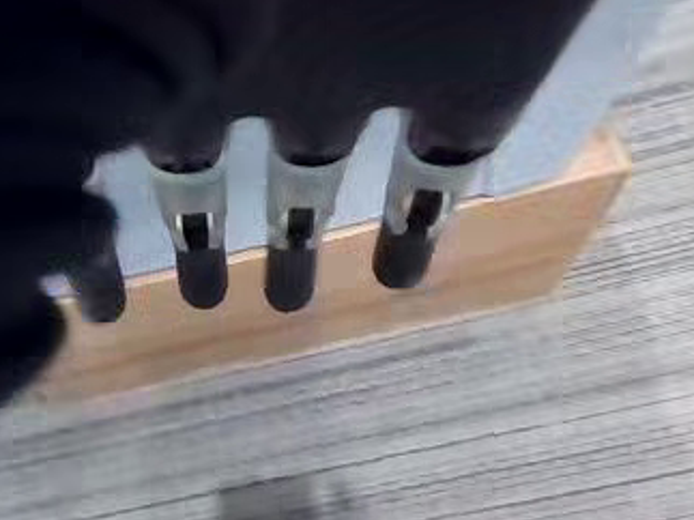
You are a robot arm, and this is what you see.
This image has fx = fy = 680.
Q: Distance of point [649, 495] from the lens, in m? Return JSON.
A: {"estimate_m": 0.600}
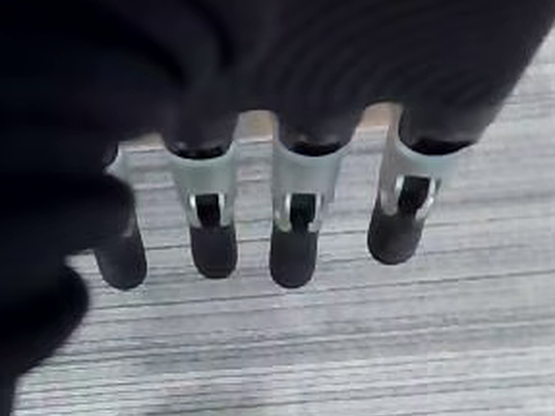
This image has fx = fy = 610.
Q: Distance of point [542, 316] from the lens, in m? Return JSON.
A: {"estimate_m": 0.599}
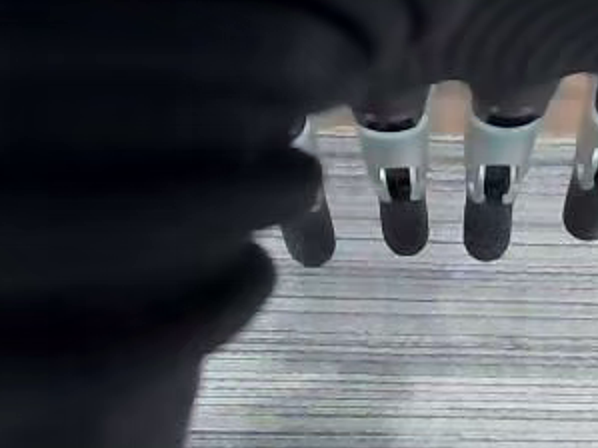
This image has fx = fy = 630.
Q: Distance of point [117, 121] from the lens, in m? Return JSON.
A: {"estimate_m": 0.054}
